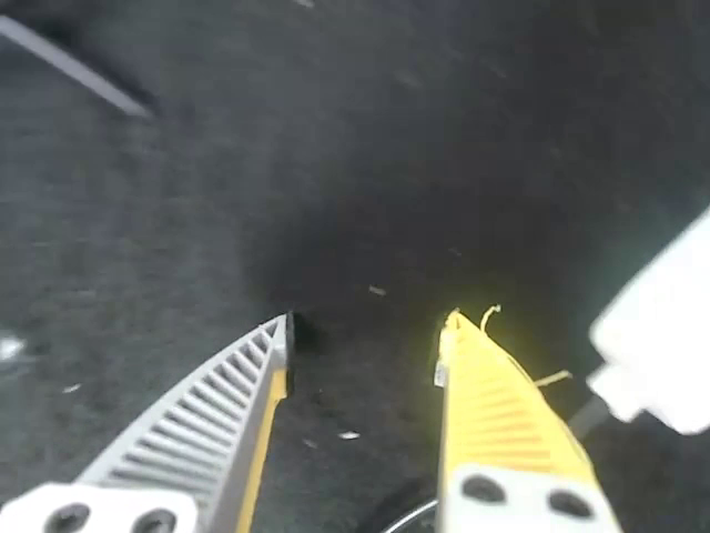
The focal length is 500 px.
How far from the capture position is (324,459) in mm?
140

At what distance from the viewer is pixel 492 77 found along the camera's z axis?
0.371 feet

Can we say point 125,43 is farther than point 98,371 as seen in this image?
No

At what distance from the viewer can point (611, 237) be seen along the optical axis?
0.410 feet

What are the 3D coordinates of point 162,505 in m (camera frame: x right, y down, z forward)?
(-0.025, 0.034, 0.070)

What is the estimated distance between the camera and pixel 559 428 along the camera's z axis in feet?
0.29

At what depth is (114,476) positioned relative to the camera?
7.9cm

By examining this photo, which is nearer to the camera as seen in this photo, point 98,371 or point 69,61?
point 69,61

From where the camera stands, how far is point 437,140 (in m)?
0.12

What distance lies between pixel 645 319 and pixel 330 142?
0.09m

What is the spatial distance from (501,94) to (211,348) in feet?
0.30

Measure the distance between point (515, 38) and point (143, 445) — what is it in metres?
0.11

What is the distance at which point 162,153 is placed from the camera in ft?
0.38

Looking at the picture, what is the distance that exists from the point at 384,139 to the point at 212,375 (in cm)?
6.4

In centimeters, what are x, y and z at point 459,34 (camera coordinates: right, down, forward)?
(2.6, -4.9, 11.0)

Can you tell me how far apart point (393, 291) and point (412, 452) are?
0.05m

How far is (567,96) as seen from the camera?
0.378ft

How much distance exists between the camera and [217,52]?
10.9 centimetres

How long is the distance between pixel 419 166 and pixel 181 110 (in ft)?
0.18

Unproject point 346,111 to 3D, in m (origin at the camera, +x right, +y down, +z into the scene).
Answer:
(0.001, -0.033, 0.114)
